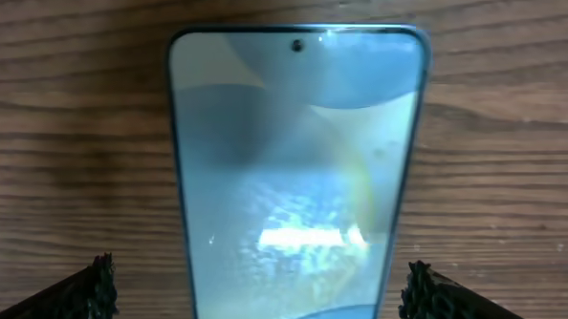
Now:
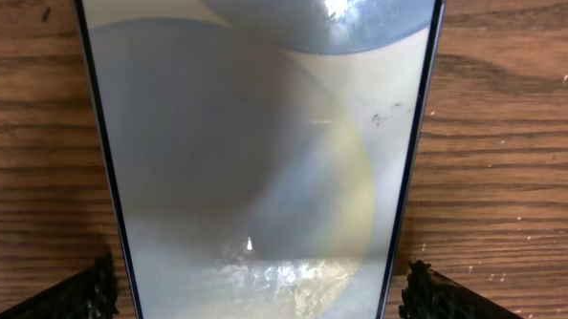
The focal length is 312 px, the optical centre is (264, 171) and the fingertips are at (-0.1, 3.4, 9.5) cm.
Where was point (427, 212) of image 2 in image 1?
[420, 220]
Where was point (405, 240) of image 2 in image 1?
[401, 241]
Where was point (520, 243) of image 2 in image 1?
[496, 246]
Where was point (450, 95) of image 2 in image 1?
[438, 133]
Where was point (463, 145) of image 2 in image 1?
[448, 170]
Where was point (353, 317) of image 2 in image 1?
[359, 301]
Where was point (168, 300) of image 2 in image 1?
[215, 282]
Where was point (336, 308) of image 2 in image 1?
[345, 294]
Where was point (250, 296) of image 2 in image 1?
[278, 282]
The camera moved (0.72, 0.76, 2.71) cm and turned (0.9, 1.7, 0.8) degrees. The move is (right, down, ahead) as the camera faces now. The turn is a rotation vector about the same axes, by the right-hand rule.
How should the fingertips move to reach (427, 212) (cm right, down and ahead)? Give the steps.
Match in image 1: (420, 220)
Lens distortion: small
Corrected for the turn = (420, 220) rotated by (-0.9, -1.7, -0.8) degrees = (410, 222)
Disparity in x = 410 − 427 = -17 px
Pixels from centre = 410 − 264 = 146 px
Depth = (focal length × move right − pixels from centre × move ahead) / disparity = (312 × 0.72 − 146 × 2.71) / (-17) = (224.64 − 395.66) / (-17) = -171.02 / (-17) = 10.1 cm
Right of the camera = (x − centre x) × depth / focal length = (427 − 264) × 10.1 / 312 = 5.3 cm
Down from the camera = (y − centre y) × depth / focal length = (212 − 171) × 10.1 / 312 = 1.3 cm
Offset = (right, down, depth) − fingertips = (5.3, 1.3, 10.1) − (-0.1, 3.4, 9.5) = (5.4, -2.1, 0.6) cm
Is that point where the fingertips would close? no
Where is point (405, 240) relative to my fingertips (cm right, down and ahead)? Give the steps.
Match in image 1: (401, 241)
Lens distortion: small
Corrected for the turn = (401, 241) rotated by (-0.9, -1.7, -0.8) degrees = (392, 243)
Disparity in x = 392 − 405 = -13 px
Pixels from centre = 392 − 264 = 128 px
Depth = (focal length × move right − pixels from centre × move ahead) / disparity = (312 × 0.72 − 128 × 2.71) / (-13) = (224.64 − 346.88) / (-13) = -122.24 / (-13) = 9.4 cm
Right of the camera = (x − centre x) × depth / focal length = (405 − 264) × 9.4 / 312 = 4.2 cm
Down from the camera = (y − centre y) × depth / focal length = (240 − 171) × 9.4 / 312 = 2.1 cm
Offset = (right, down, depth) − fingertips = (4.2, 2.1, 9.4) − (-0.1, 3.4, 9.5) = (4.3, -1.3, -0.1) cm
Is that point where the fingertips would close? maybe
